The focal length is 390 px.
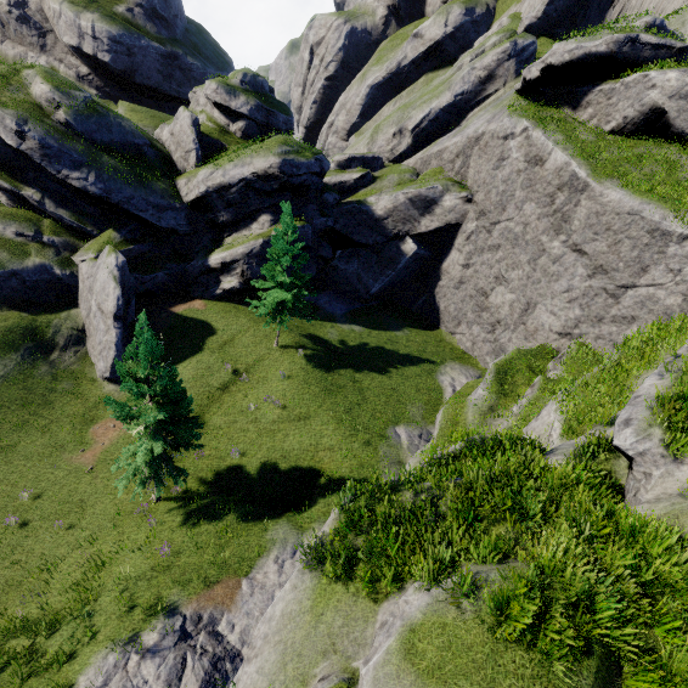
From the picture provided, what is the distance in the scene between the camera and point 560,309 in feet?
85.2

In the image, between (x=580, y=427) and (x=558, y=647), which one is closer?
(x=558, y=647)

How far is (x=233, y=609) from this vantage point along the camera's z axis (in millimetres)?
14466

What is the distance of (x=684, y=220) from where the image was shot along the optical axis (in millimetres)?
20253

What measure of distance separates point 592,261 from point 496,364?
8.37m

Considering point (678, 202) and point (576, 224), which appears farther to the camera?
point (576, 224)

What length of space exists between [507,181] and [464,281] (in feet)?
28.6

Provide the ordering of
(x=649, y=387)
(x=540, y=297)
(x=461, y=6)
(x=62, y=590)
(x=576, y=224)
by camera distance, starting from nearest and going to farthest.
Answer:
(x=649, y=387) → (x=62, y=590) → (x=576, y=224) → (x=540, y=297) → (x=461, y=6)

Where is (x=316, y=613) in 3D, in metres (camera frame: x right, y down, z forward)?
(-0.70, 6.57, 9.73)

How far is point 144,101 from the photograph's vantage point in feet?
157

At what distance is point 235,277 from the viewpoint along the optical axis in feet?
106

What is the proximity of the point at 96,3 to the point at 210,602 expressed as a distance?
6003cm

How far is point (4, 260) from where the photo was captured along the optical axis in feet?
89.6

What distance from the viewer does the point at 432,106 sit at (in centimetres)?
3966

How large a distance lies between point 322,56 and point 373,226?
137 ft

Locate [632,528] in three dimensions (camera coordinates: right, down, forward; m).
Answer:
(6.41, 4.08, 9.12)

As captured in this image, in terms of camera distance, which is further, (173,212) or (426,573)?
(173,212)

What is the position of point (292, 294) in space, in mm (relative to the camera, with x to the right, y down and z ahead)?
(-3534, -3369, 25954)

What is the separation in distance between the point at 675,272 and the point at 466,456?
15554 millimetres

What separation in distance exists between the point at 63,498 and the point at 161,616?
430 inches

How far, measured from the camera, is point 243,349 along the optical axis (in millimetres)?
29407

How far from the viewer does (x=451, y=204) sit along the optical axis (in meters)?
33.0

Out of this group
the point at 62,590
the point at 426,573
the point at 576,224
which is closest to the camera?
the point at 426,573
